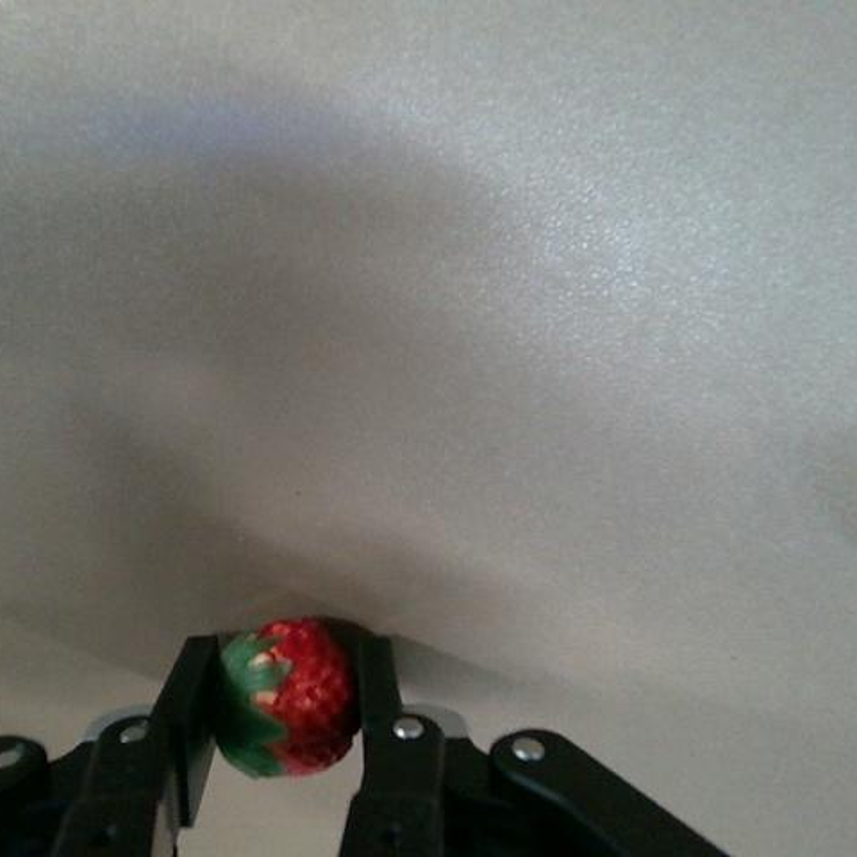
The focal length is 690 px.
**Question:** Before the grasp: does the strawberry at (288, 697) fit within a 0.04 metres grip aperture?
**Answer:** yes

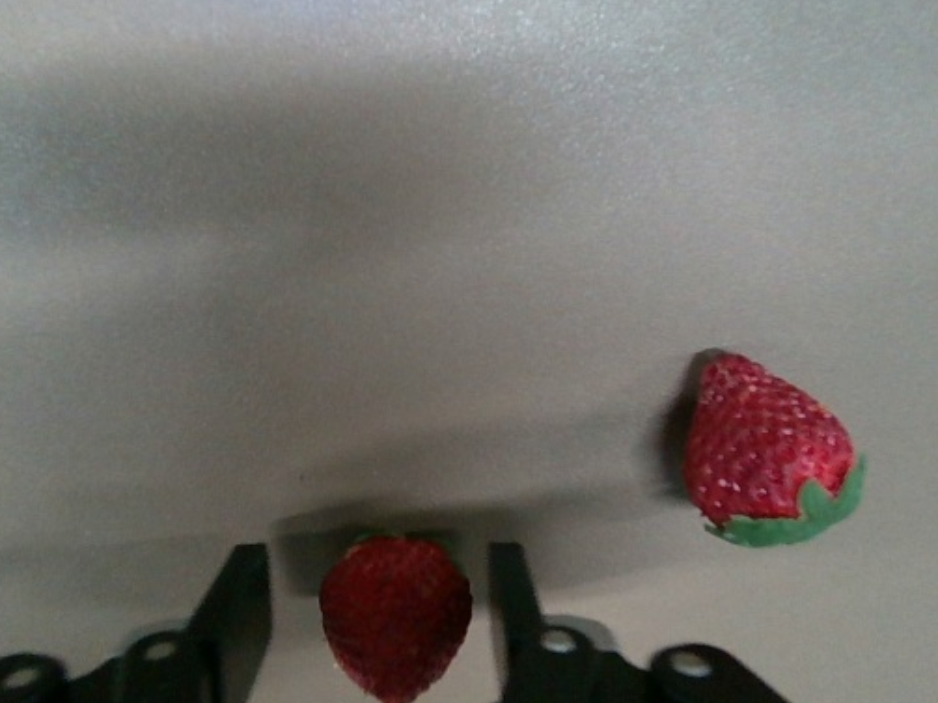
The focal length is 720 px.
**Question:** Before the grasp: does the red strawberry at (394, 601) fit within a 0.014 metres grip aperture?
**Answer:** no

